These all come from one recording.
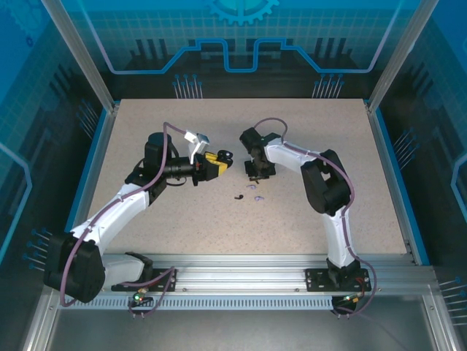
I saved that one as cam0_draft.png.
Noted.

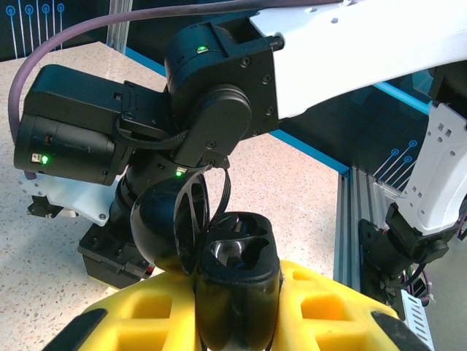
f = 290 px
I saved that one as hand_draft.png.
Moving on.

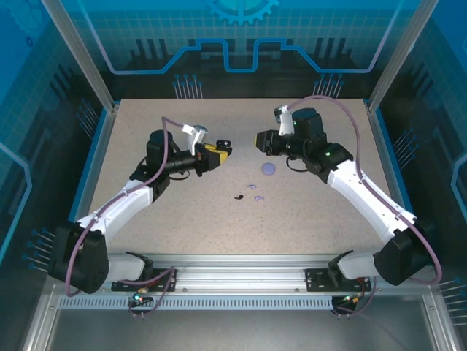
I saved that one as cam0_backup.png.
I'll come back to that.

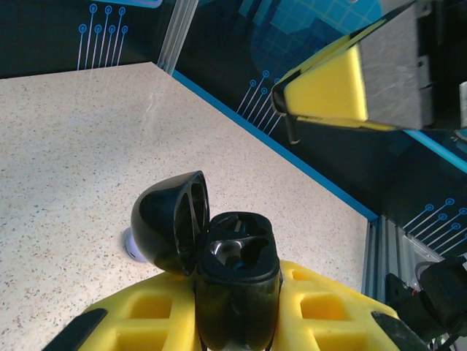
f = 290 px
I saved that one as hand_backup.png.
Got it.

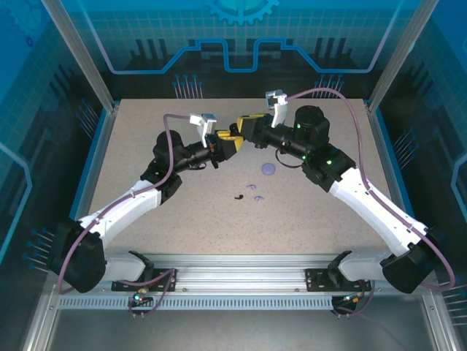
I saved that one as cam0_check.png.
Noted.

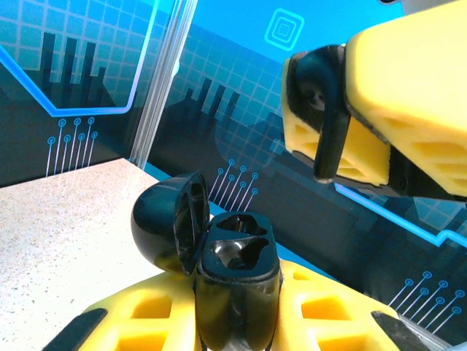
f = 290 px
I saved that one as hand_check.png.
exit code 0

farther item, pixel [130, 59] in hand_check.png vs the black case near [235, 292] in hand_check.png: pixel [130, 59] in hand_check.png
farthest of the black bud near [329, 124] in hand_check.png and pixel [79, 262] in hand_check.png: pixel [79, 262] in hand_check.png
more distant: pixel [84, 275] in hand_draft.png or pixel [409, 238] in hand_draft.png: pixel [409, 238] in hand_draft.png
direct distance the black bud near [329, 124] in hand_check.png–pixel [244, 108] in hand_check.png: 681 millimeters
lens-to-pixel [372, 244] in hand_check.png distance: 676 millimeters
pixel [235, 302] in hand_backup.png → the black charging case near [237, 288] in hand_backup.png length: 3 millimeters
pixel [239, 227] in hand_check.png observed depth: 96 millimeters
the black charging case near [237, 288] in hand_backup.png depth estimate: 61 millimeters
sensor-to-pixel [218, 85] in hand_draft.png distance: 157 millimeters
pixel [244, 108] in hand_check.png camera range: 728 millimeters
